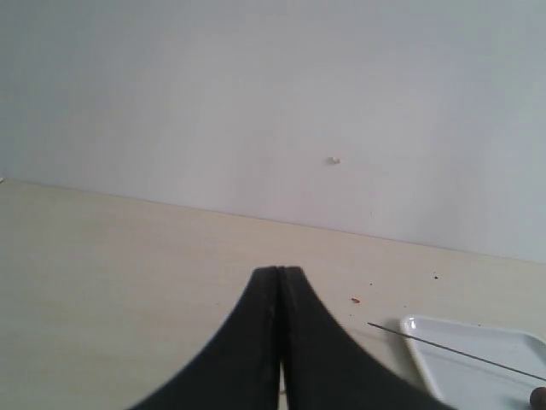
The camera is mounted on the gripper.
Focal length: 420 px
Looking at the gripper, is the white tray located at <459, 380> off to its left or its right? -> right
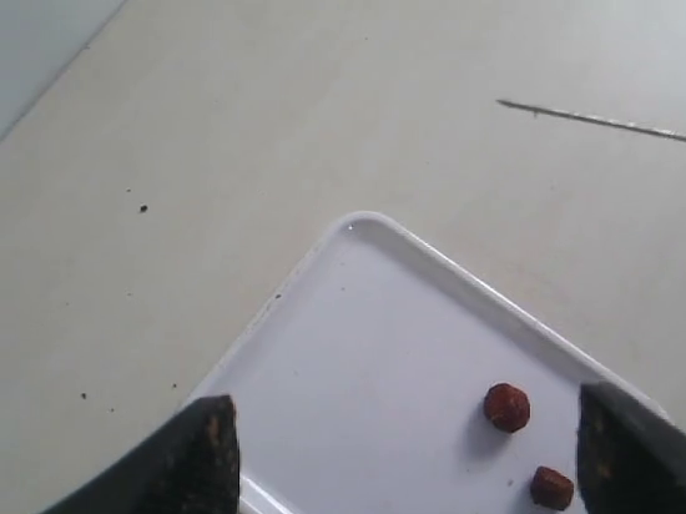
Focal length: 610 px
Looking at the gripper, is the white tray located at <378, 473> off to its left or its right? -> left
